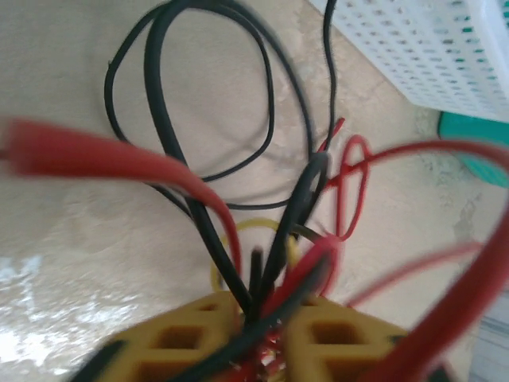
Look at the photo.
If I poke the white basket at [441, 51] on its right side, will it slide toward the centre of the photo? Yes
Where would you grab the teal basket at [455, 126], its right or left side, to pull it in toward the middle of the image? Left
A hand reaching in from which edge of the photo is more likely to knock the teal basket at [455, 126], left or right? Right
